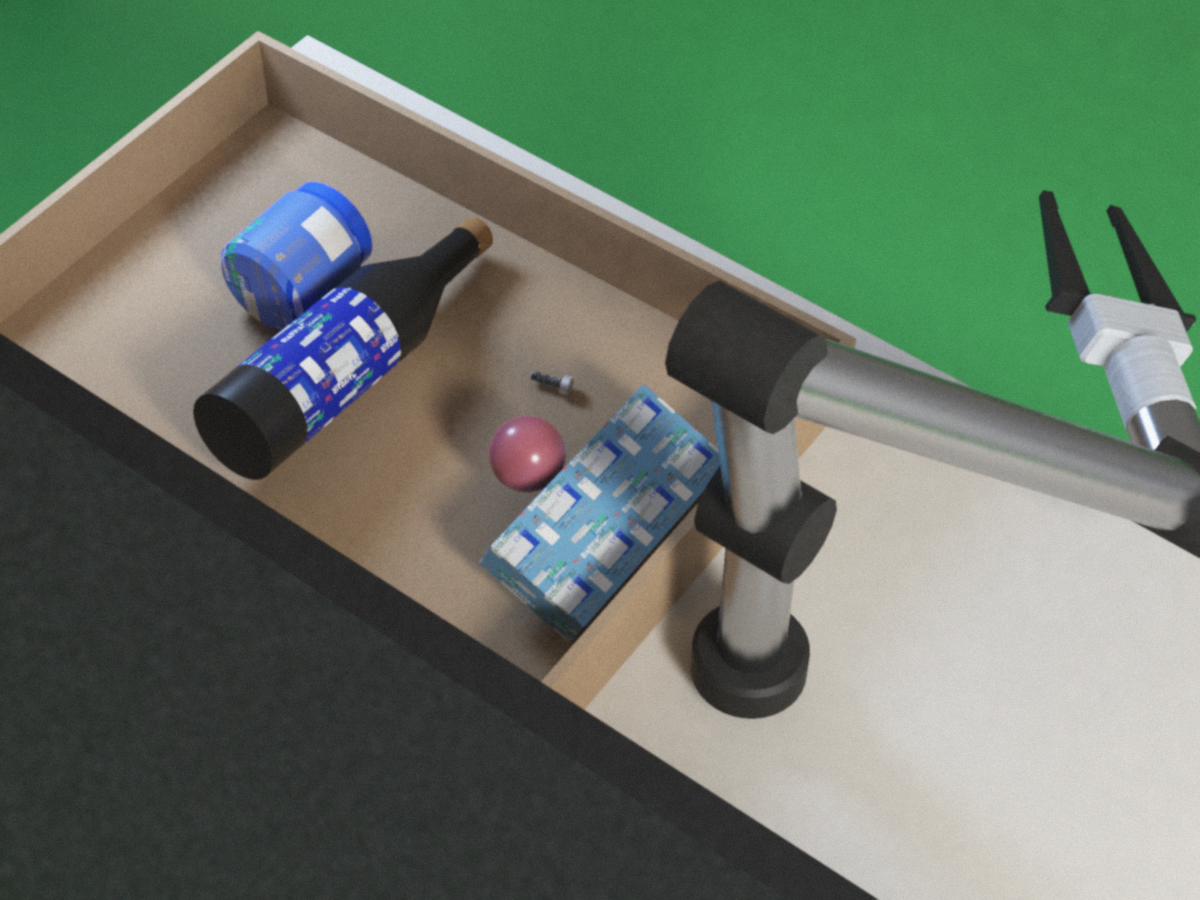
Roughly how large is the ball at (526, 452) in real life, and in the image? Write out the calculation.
Physical size: about 5.6 cm
Endpoints: (499, 480), (553, 426)
Apparent size = sqrt((553 - 499)^2 + (480 - 426)^2) = 76 px
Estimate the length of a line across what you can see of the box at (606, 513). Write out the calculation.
Physical size: about 8.6 cm
Endpoints: (560, 472), (649, 551)
Apparent size = sqrt((649 - 560)^2 + (551 - 472)^2) = 119 px
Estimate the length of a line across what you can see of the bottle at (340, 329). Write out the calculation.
Physical size: about 7.4 cm
Endpoints: (318, 301), (380, 377)
Apparent size = sqrt((380 - 318)^2 + (377 - 301)^2) = 98 px
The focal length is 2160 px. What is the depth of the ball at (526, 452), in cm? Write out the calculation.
Depth = focal length * physical size / apparent size = 2160 * 5.6 / 76 = 159.2 cm
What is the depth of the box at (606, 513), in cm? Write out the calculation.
Depth = focal length * physical size / apparent size = 2160 * 8.6 / 119 = 156.1 cm
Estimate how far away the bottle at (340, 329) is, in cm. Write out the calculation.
Depth = focal length * physical size / apparent size = 2160 * 7.4 / 98 = 163.1 cm
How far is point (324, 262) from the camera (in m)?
1.689
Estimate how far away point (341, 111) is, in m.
1.836
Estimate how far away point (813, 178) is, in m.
2.848
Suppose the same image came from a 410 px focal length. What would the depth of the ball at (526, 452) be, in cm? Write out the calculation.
Depth = focal length * physical size / apparent size = 410 * 5.6 / 76 = 30.2 cm
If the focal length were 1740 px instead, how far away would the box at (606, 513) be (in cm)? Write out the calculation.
Depth = focal length * physical size / apparent size = 1740 * 8.6 / 119 = 125.7 cm
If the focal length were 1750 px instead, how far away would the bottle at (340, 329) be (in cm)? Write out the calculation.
Depth = focal length * physical size / apparent size = 1750 * 7.4 / 98 = 132.1 cm
